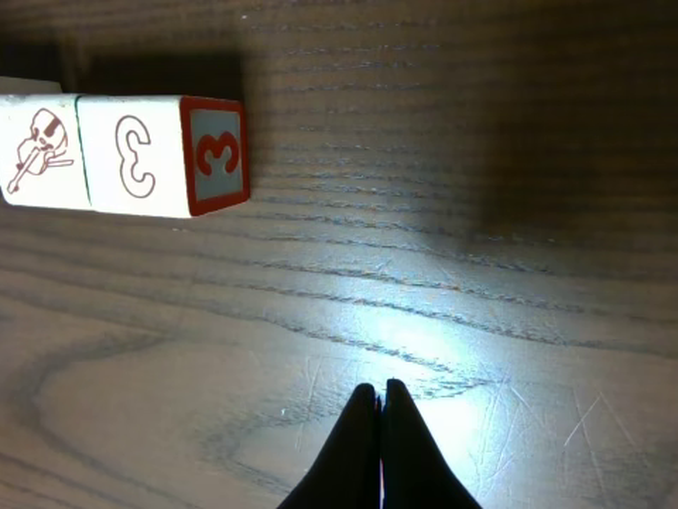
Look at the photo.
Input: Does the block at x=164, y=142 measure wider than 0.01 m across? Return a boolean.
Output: True
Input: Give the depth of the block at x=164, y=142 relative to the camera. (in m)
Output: 0.108 m.
